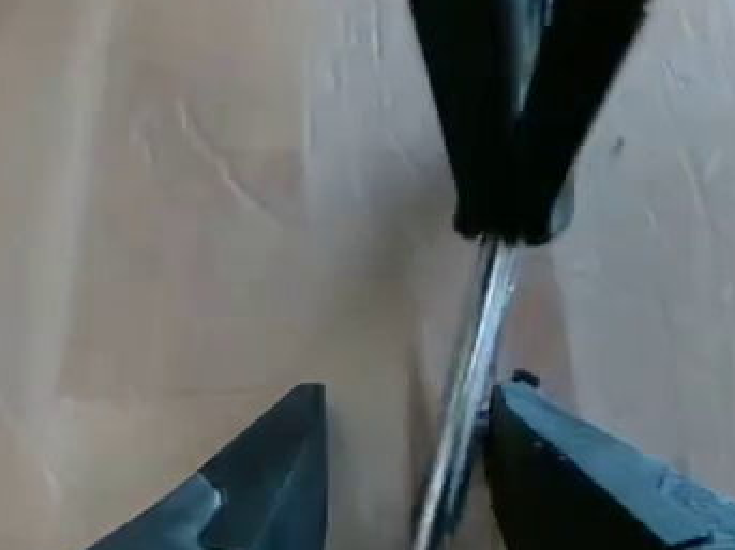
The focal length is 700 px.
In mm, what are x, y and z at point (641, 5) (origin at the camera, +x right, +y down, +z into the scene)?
(31, -31, 80)

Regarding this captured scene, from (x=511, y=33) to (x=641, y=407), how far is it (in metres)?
0.060

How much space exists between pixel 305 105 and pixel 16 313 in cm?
6.8

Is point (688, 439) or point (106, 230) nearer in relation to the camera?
point (688, 439)

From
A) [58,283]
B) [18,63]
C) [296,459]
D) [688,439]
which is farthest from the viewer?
[18,63]

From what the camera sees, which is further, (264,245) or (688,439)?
(264,245)

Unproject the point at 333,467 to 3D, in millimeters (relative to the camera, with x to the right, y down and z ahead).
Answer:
(-5, 30, 108)

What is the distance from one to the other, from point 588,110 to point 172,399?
0.078 meters

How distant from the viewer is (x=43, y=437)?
0.372 feet

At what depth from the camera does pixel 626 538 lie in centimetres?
6.3

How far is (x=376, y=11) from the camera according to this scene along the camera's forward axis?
0.150m

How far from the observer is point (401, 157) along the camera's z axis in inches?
5.23

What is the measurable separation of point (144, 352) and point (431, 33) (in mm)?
71

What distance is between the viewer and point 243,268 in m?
0.125

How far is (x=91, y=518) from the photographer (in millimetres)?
107

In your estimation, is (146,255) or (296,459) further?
(146,255)

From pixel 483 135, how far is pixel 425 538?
0.059 metres

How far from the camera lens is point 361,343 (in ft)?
0.383

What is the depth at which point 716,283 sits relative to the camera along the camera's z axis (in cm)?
11.7

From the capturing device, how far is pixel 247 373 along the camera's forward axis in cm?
11.6

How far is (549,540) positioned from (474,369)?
0.037 metres

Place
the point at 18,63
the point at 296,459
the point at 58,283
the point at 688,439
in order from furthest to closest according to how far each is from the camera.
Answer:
the point at 18,63 > the point at 58,283 > the point at 688,439 > the point at 296,459

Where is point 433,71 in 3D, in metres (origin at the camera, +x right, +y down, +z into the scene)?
(0.009, -0.027, 0.092)
